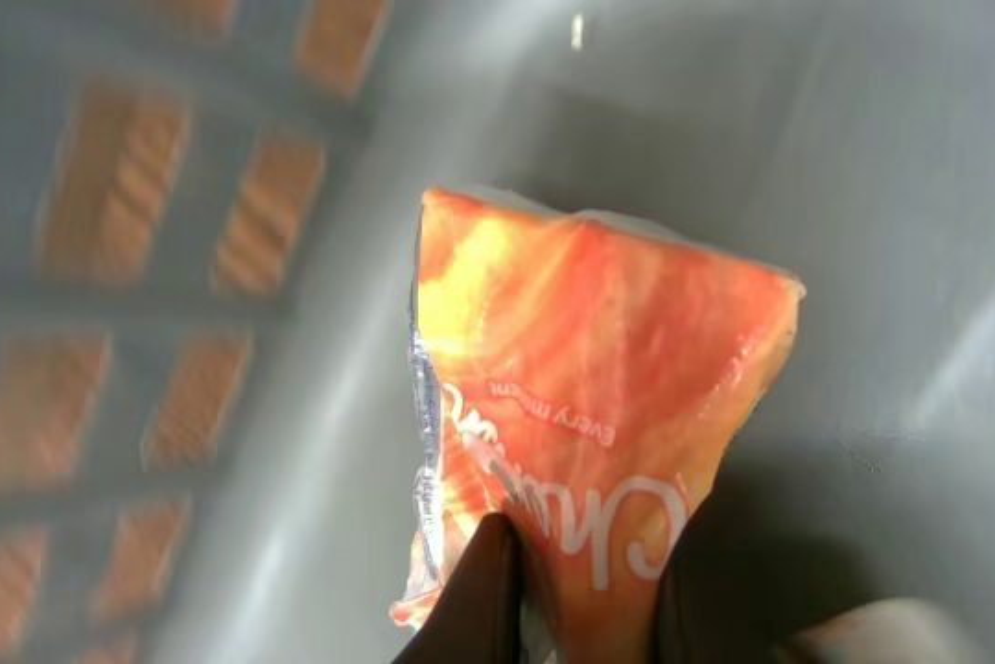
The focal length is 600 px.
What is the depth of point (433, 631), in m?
0.061
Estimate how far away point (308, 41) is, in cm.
8.6
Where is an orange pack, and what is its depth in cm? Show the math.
Position in the image: (601, 334)
Opposite edges: (534, 592), (617, 230)
Span in the image = sqrt((617 - 534)**2 + (592 - 230)**2) = 371 px
Actual span ~ 4.8 cm
Depth = focal length * actual span / span in the image = 600 * 4.8 / 371 = 7.8 cm
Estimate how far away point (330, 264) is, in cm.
10.9
